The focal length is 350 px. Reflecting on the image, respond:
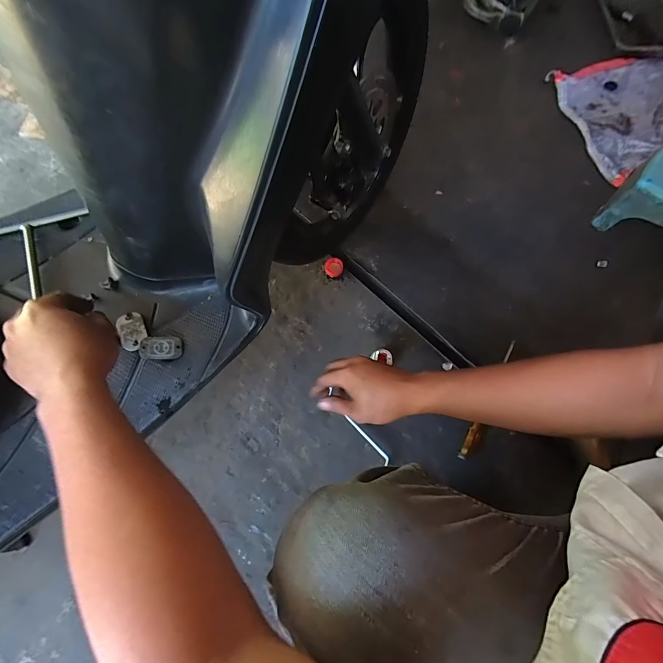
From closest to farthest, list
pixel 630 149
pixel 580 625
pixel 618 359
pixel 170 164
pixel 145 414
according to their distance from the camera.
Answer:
pixel 580 625 → pixel 170 164 → pixel 618 359 → pixel 145 414 → pixel 630 149

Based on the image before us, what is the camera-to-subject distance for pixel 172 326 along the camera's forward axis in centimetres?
45.5

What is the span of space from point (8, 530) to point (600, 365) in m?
0.608

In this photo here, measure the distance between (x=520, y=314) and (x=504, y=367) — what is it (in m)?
0.367

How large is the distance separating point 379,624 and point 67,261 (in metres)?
0.549

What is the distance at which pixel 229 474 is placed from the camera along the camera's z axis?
636 mm

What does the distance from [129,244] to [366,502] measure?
359 mm

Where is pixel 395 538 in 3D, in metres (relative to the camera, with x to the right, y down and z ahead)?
(0.040, 0.128, 0.217)

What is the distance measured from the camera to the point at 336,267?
0.751 meters

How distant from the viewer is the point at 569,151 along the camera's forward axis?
0.920 meters

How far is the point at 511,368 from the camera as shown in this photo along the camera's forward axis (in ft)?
1.286

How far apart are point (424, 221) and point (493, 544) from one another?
2.523 feet

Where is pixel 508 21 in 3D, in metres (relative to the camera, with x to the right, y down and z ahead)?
(0.525, -0.921, 1.039)

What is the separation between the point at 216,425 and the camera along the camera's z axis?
66.3 cm

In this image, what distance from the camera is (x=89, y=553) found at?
0.211 m

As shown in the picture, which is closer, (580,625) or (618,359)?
(580,625)

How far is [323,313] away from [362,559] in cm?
55.3

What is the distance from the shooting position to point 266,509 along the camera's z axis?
61.5 centimetres

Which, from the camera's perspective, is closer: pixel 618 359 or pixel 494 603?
pixel 494 603

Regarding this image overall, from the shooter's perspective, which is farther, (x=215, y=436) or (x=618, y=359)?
(x=215, y=436)

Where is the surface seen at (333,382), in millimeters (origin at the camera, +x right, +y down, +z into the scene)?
(3, 68, 462)

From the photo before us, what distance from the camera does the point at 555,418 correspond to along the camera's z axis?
0.367 meters

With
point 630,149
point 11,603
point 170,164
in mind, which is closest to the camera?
point 170,164
